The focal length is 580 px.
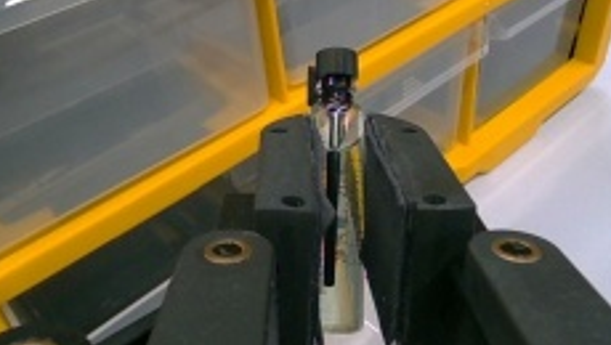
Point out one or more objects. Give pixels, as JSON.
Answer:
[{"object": "black screw cap", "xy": [338, 65]}]

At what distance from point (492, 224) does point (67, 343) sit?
284mm

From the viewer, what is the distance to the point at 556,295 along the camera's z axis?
0.07m

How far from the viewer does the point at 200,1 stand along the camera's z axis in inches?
6.94

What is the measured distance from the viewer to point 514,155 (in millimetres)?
355

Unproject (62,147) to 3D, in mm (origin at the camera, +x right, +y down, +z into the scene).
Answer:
(-72, -7, 170)

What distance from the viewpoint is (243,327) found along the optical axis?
0.203 feet

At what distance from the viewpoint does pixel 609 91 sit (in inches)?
15.57

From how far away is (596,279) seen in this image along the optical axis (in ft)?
0.94

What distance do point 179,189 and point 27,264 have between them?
0.174 feet

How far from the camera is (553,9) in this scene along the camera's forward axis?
11.96 inches

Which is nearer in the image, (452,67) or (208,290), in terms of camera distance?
(208,290)

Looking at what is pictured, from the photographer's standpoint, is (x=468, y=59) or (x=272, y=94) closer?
(x=272, y=94)

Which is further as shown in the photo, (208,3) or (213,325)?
(208,3)

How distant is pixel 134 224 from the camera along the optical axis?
0.636 feet

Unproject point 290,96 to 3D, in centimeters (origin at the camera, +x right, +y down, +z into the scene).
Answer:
(-0.6, -2.9, 22.1)

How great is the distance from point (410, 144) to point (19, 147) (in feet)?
0.38

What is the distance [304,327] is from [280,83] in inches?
5.49
